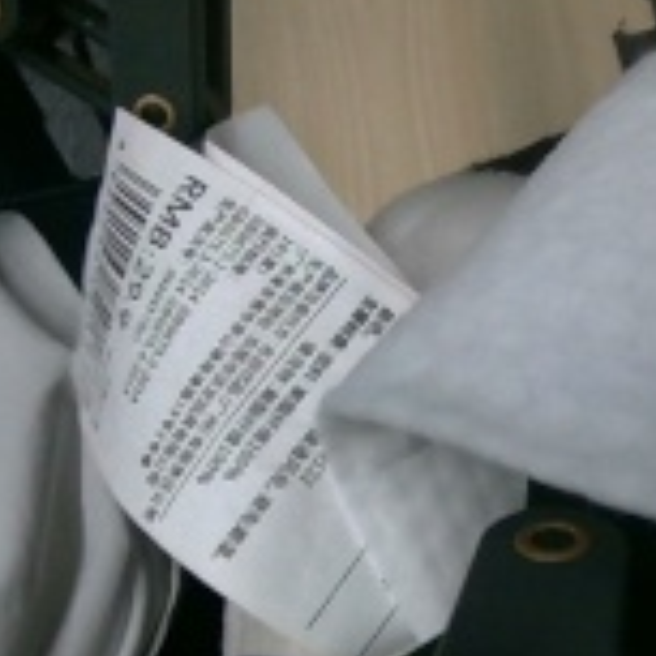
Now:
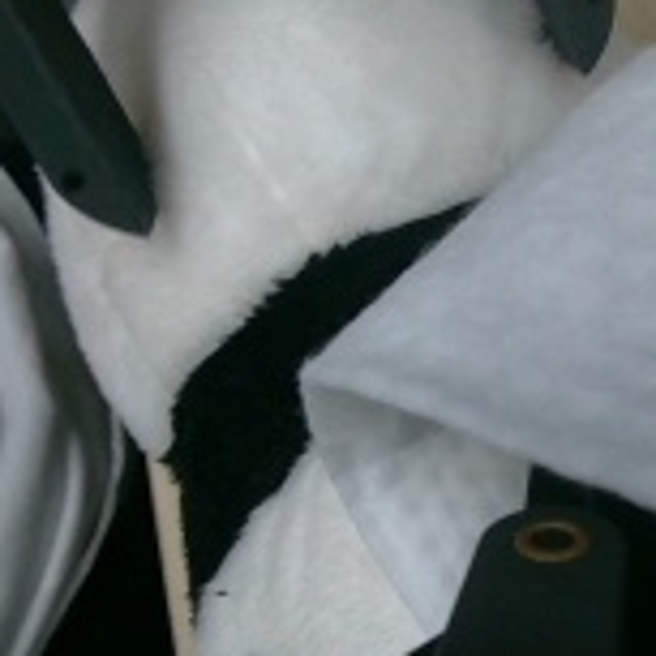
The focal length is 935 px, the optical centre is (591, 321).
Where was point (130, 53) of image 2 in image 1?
moved
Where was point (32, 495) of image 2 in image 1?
[103, 621]
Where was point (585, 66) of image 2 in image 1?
moved
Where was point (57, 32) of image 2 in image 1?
moved
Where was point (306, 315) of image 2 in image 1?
moved
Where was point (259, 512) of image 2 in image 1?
out of view
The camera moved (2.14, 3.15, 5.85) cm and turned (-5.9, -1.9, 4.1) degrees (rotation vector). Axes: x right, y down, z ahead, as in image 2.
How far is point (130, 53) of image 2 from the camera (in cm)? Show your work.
Match in image 1: it moved, so can't triangulate
Depth ≈ 15.0 cm
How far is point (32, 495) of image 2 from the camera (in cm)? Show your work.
Match in image 1: (103, 621)
Lens distortion: small
With the camera's turn undone = (103, 621) rotated by (5.9, 1.9, -4.1) degrees = (173, 545)
Shift in x = 173 - 32 = 141 px
Pixels from centre = 173 - 591 = -418 px
Depth = (focal length * move right - pixels from centre * move ahead) / shift = (935 * 2.14 - (-418) * 5.85) / 141 = (2000.9 - (-2445.3)) / 141 = 4446.2 / 141 = 31.5 cm
